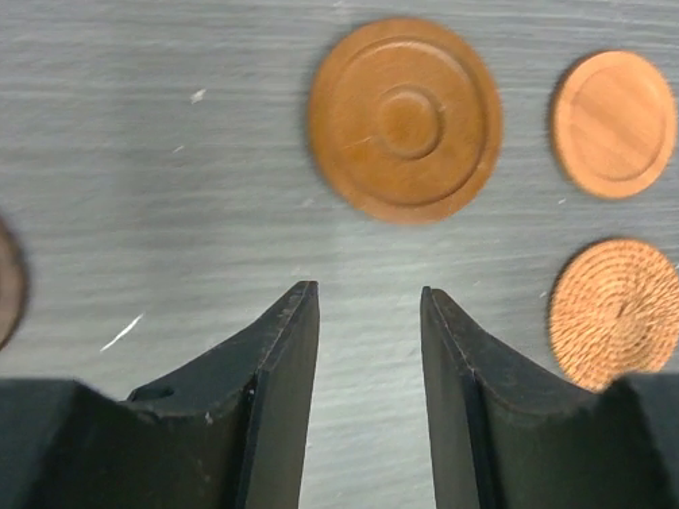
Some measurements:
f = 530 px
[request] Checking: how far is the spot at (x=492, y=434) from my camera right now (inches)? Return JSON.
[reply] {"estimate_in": 2.5}
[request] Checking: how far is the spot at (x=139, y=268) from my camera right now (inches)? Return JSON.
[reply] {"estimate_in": 10.5}
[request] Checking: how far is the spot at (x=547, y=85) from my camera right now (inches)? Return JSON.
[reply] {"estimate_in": 12.0}
